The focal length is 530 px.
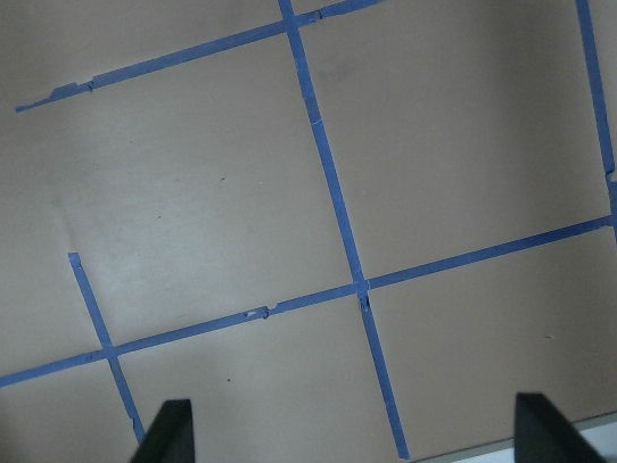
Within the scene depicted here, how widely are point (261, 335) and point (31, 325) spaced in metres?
0.218

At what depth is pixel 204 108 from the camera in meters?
0.457

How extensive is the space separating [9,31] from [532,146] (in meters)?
0.460

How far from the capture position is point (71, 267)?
491mm

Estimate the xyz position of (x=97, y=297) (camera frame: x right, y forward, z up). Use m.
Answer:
(-0.197, 0.498, -0.062)

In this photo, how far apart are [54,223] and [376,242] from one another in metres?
0.293

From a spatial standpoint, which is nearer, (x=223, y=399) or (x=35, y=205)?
(x=35, y=205)

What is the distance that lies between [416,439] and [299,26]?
40.4 centimetres

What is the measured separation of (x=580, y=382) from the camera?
1.679 ft

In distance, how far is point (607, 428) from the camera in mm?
512

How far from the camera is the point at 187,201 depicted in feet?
1.562

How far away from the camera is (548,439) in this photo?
0.123m

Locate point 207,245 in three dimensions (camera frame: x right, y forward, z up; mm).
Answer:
(-92, 485, -12)

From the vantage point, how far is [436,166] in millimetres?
466

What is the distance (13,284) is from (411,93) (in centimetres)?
40.3

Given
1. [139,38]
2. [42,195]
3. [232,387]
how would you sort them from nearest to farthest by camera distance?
[139,38] < [42,195] < [232,387]

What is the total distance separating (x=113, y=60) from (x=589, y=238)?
0.449 metres

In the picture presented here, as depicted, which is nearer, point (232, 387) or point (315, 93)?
point (315, 93)

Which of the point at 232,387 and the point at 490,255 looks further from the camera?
the point at 232,387

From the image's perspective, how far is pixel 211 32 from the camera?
44.3 cm

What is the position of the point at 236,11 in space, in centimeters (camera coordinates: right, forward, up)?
(-6.1, 43.9, 18.4)

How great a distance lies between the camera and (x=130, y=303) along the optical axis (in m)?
0.499

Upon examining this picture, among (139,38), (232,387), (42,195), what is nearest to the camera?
(139,38)
